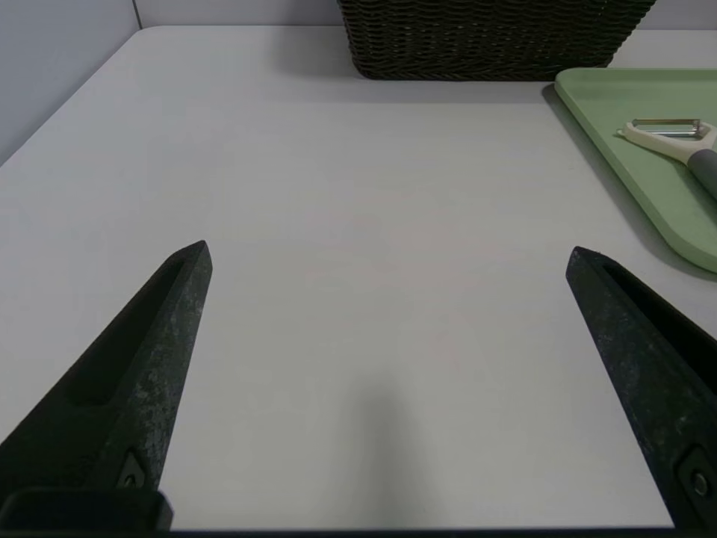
Query: How far apart, point to point, are the peeler at <712, 171> and point <130, 290>?
A. 35.6cm
B. 23.9cm
C. 16.1cm
Result: A.
Query: Distance of point <695, 174> from camera < 10cm?
A. Yes
B. No
Result: B.
Query: Distance of the peeler at <712, 171> from the lens?
A. 30.6cm
B. 62.7cm
C. 14.9cm
D. 128.6cm
Result: A.
